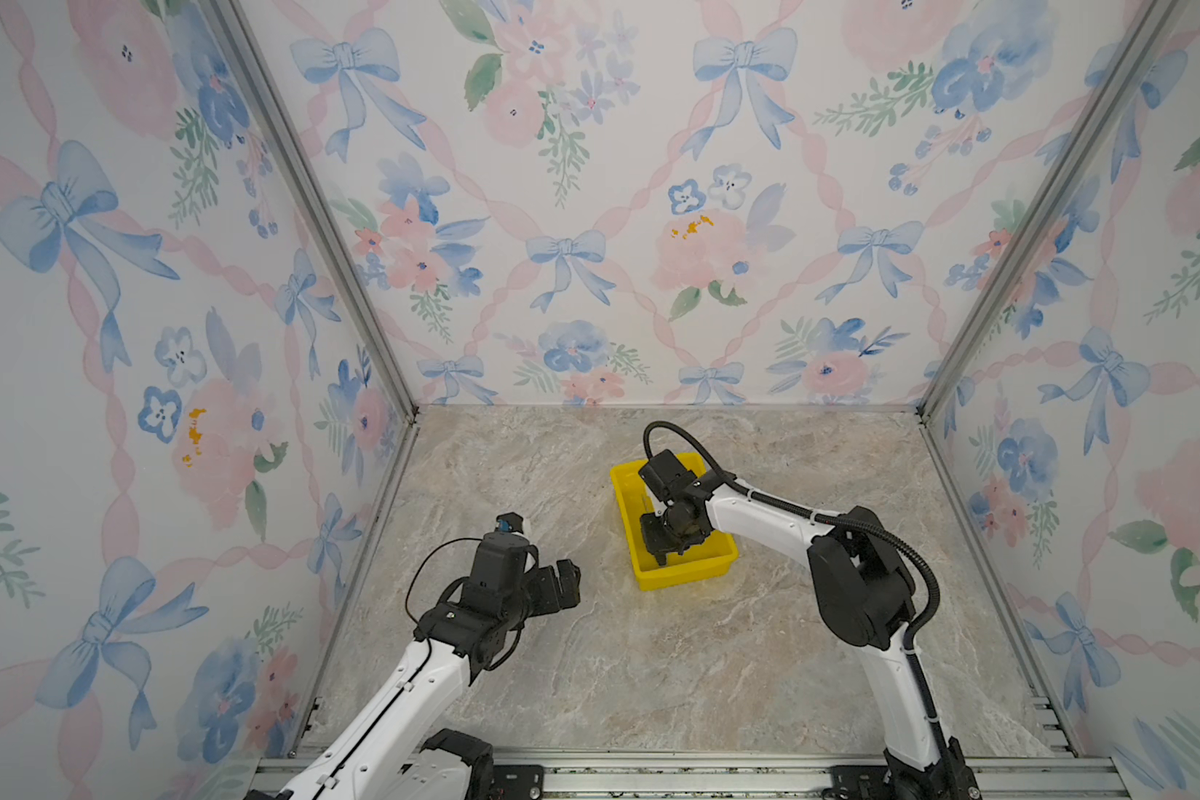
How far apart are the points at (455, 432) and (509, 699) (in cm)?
59.0
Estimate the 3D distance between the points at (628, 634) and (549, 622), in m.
0.14
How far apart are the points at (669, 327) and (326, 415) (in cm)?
65.7
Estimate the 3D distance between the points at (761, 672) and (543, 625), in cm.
36.4
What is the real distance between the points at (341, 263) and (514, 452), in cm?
45.9
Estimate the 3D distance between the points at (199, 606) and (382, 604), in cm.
30.2
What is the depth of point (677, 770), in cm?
78.8
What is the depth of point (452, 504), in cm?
107.1
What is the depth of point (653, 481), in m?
0.83
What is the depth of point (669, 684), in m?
0.86
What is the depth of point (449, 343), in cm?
112.9
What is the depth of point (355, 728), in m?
0.47
